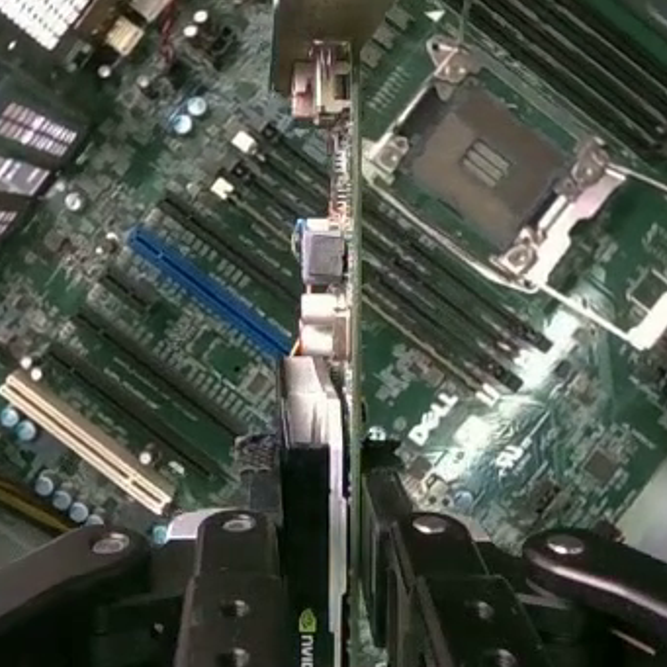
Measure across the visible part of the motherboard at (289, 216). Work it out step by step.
True size ~ 30.1 cm
Edge pixels: (85, 60), (640, 487)
Apparent size = sqrt((640 - 85)**2 + (487 - 60)**2) = 700 px
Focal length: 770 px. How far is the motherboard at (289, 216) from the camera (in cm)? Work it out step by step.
Distance from the camera = focal length * true size / apparent size = 770 * 30.1 / 700 = 33.1 cm
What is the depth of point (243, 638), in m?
0.078
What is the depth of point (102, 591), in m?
0.094
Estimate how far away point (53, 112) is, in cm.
27.6
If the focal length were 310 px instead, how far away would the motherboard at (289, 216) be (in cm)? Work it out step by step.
Distance from the camera = focal length * true size / apparent size = 310 * 30.1 / 700 = 13.3 cm
